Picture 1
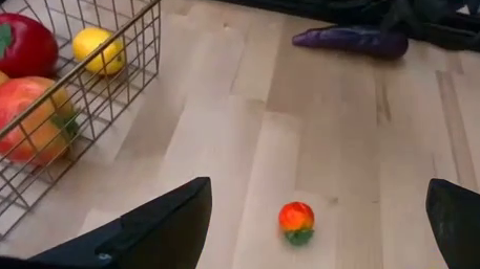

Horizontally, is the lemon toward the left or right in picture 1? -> Left.
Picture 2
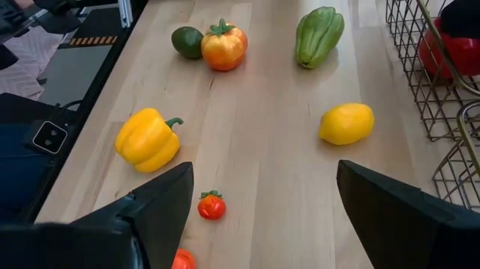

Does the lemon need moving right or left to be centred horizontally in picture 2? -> Left.
